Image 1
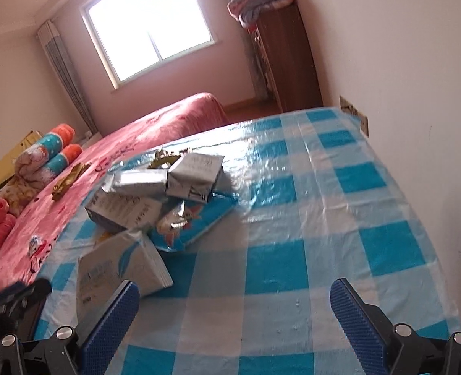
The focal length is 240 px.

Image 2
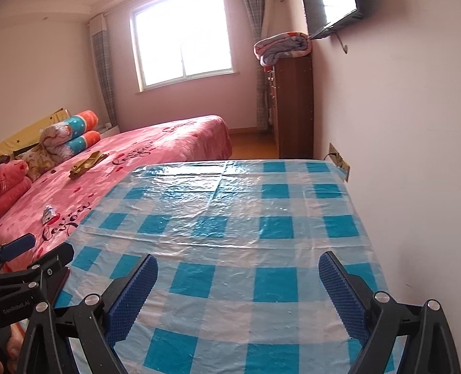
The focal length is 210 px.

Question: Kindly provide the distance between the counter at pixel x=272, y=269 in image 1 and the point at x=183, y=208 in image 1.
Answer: ~0.13 m

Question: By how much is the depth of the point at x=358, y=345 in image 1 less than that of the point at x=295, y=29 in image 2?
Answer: 1.59 m

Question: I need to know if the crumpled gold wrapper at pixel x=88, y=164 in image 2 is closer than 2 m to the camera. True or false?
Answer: true

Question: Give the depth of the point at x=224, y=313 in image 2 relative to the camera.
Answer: ~0.22 m

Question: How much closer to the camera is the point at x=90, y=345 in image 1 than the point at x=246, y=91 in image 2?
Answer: 2.48 m

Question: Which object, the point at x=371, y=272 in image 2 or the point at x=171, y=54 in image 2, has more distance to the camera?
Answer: the point at x=171, y=54 in image 2

